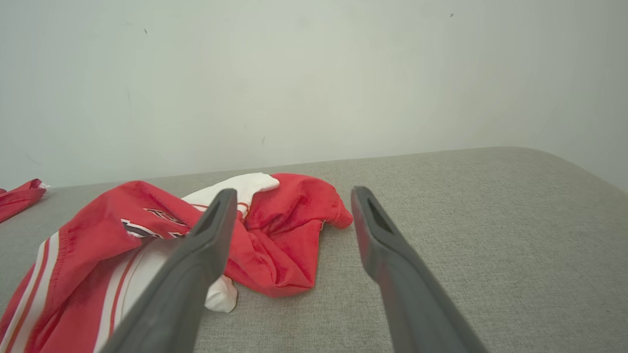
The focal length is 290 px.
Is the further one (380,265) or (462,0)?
(462,0)

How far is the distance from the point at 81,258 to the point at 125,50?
496 mm

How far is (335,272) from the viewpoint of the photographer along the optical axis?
0.251 meters

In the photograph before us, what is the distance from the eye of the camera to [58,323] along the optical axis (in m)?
0.205

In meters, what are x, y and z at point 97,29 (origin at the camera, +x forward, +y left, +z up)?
(0.523, 0.426, 0.289)

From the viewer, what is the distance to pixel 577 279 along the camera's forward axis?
22.8 cm

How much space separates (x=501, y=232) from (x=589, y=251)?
0.225 feet

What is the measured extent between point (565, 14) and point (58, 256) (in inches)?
31.77

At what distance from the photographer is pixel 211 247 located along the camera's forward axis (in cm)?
8.1

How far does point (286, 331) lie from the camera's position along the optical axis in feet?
0.695

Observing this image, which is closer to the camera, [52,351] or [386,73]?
[52,351]

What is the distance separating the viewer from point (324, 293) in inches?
9.24

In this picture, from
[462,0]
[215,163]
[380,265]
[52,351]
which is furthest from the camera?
[215,163]

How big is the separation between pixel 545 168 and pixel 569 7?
347 mm

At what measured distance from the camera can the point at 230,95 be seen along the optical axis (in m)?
0.578

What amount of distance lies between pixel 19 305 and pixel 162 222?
115 millimetres

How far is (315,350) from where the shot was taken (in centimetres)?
19.9

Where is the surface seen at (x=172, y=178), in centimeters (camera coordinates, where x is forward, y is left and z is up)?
(48.8, 24.7, -0.4)

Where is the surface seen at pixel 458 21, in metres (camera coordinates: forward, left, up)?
(0.516, -0.265, 0.283)

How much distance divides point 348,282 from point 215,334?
0.362 ft

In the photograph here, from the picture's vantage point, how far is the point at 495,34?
525 mm

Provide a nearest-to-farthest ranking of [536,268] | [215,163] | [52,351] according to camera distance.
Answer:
[52,351]
[536,268]
[215,163]
